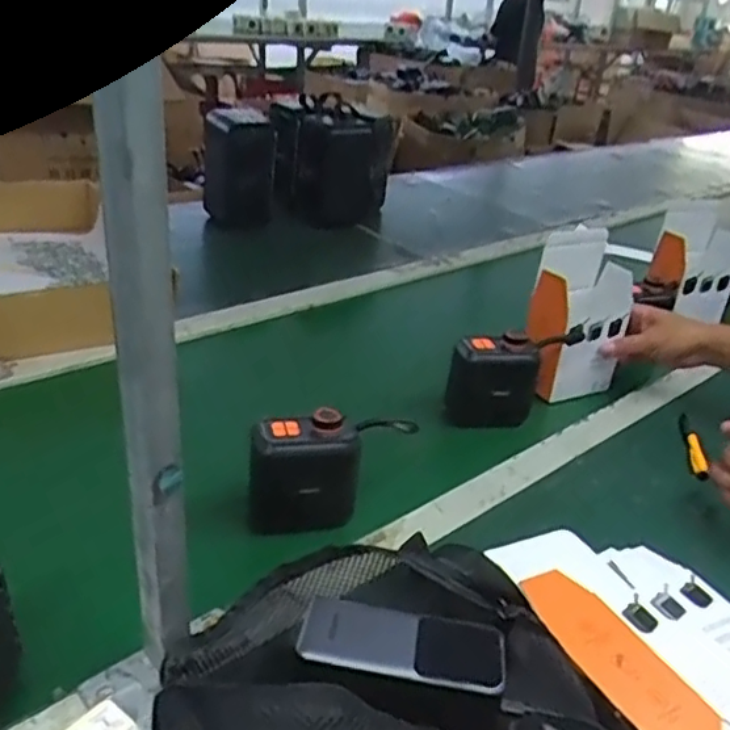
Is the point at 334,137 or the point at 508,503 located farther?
the point at 334,137

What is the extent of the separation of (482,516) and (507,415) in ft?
0.571

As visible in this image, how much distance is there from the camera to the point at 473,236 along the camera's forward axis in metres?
1.354

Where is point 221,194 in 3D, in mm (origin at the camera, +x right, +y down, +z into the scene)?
(-234, -277, 1243)

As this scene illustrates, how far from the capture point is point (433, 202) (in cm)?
152.4

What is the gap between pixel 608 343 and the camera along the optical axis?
88.6cm

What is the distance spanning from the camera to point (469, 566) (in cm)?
55.1

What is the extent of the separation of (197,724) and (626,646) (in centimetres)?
29.7

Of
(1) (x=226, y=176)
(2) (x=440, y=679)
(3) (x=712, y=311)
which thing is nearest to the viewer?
(2) (x=440, y=679)

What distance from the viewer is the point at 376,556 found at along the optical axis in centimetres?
55.4

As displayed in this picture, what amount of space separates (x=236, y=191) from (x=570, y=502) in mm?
753

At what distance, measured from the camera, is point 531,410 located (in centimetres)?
83.9

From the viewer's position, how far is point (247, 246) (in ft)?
4.168

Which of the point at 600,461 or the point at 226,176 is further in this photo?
the point at 226,176

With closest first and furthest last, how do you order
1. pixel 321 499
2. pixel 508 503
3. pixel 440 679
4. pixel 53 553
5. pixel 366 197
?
pixel 440 679 < pixel 321 499 < pixel 508 503 < pixel 53 553 < pixel 366 197

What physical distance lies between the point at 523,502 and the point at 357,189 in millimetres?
776

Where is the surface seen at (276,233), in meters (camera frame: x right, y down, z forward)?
(-0.149, -0.222, 1.283)

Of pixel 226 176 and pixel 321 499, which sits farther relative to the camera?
pixel 226 176

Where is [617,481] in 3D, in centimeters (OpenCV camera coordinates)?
(25.1, 11.5, 75.7)

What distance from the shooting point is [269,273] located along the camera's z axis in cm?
127.3

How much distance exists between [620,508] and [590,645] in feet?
0.793

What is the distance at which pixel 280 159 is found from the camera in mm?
1327

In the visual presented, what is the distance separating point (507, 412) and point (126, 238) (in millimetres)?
554
